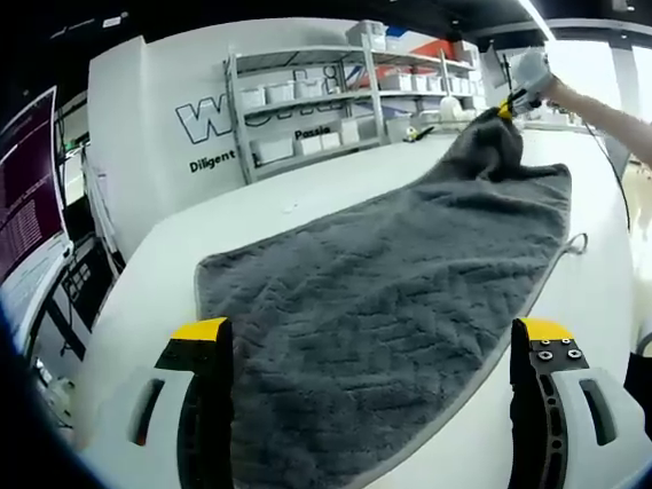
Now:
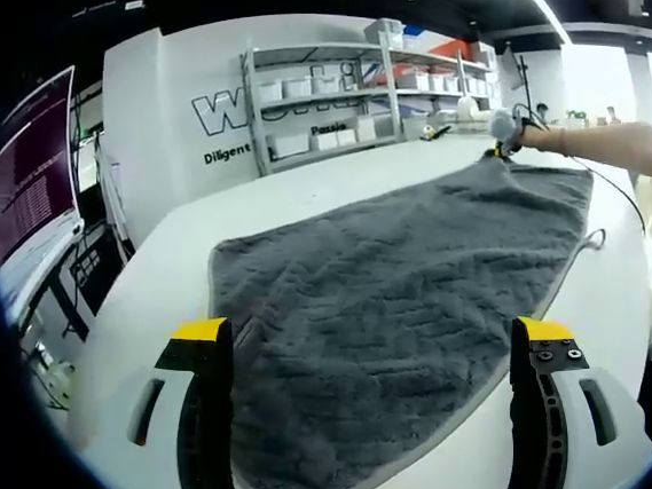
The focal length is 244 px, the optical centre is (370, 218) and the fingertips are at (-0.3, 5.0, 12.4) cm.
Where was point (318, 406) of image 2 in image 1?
[298, 419]
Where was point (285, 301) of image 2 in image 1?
[266, 318]
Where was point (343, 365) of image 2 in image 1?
[320, 381]
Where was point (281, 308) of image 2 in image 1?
[261, 325]
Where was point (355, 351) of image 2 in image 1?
[332, 366]
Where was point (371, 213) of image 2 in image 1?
[351, 223]
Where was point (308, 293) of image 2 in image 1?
[288, 310]
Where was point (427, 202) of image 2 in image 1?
[405, 210]
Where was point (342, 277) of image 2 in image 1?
[319, 292]
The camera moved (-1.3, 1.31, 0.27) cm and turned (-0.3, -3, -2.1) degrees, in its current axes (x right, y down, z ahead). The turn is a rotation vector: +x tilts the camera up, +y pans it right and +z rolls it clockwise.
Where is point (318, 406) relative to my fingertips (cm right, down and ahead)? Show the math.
Match in image 1: (298, 419)
Lens distortion: too large to triangulate
Depth ≈ 10.4 cm
Right of the camera ≈ -2.9 cm
Down from the camera ≈ 10.6 cm
From the fingertips = (right, down, depth) − fingertips = (-2.9, 10.6, 10.4) − (-0.3, 5.0, 12.4) = (-2.6, 5.6, -2.0) cm
Would the fingertips close on that exact spot? no
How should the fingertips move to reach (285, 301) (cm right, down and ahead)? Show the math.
Match in image 1: (266, 318)
Lens distortion: too large to triangulate
Depth ≈ 19.6 cm
Right of the camera ≈ -7.5 cm
Down from the camera ≈ 7.4 cm
From the fingertips = (right, down, depth) − fingertips = (-7.5, 7.4, 19.6) − (-0.3, 5.0, 12.4) = (-7.2, 2.4, 7.2) cm
Would the fingertips close on that exact spot? no
